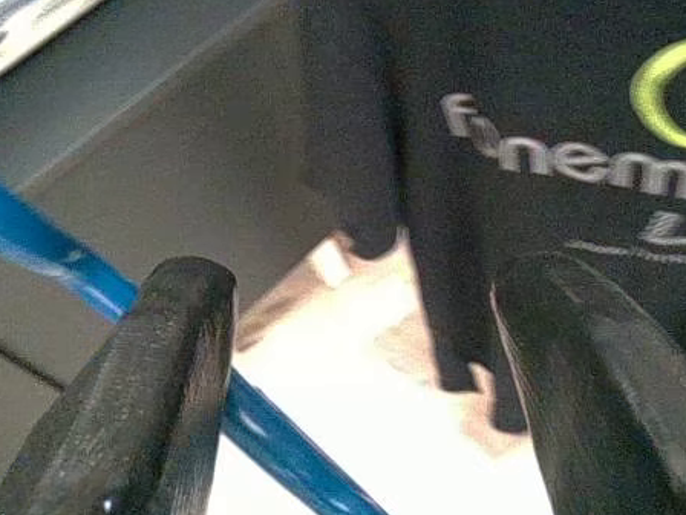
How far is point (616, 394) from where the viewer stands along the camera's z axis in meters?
0.065

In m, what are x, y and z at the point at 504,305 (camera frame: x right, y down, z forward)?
(0.025, 0.007, 0.098)

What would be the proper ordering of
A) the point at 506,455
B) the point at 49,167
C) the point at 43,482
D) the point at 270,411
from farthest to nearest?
1. the point at 506,455
2. the point at 49,167
3. the point at 270,411
4. the point at 43,482

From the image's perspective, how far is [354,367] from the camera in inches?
37.41

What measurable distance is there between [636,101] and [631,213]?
0.083m

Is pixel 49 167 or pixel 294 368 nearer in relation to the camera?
pixel 49 167

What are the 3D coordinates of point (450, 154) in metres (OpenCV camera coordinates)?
(0.071, -0.068, 0.408)

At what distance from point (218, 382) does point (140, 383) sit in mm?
21

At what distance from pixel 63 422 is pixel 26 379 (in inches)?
24.16

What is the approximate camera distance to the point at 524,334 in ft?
0.296

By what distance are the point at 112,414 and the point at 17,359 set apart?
0.597m

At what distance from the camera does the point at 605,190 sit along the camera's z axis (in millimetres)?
351

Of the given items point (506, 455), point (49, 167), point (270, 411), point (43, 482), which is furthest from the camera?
point (506, 455)

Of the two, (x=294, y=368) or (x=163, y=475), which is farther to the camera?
(x=294, y=368)

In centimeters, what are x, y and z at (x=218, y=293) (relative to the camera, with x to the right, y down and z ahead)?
(-1.8, 0.5, 8.8)

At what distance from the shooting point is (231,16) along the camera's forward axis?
1.801 feet

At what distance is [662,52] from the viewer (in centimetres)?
26.7

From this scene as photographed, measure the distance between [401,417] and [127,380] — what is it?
87.0cm

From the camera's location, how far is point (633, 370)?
0.216ft

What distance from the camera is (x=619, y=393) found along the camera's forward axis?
6.5cm

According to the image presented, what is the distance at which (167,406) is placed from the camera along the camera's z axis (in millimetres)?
63

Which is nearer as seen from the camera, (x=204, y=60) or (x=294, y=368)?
(x=204, y=60)

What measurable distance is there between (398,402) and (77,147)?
0.584m
